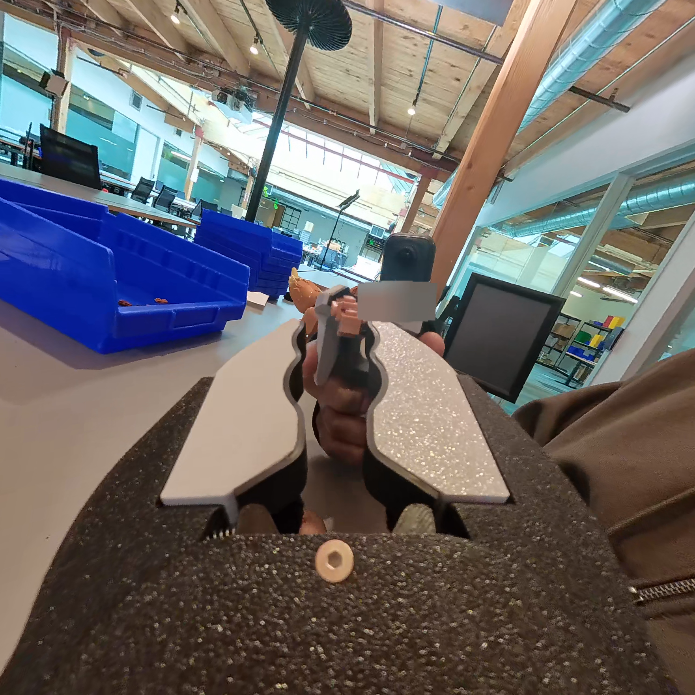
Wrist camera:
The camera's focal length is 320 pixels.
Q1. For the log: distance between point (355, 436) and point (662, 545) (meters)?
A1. 0.196 meters.

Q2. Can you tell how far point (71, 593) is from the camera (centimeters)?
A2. 4.9 centimeters.

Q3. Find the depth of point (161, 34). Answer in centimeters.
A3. 456.1 centimeters.

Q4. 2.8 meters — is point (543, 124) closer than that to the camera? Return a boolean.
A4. False

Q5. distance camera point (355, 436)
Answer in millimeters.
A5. 232 millimeters.

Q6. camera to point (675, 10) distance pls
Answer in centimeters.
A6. 233.0 centimeters.

